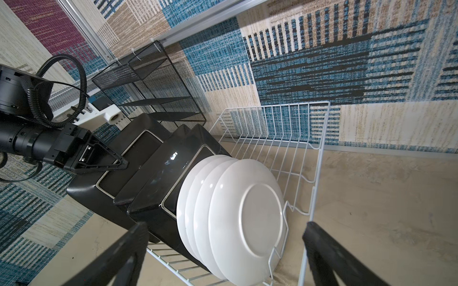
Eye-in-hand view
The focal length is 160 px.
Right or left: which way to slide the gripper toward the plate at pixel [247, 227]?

right

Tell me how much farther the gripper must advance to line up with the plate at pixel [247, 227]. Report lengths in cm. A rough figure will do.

11

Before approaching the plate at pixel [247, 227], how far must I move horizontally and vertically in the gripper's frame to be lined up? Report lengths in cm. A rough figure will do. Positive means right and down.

(3, 14)

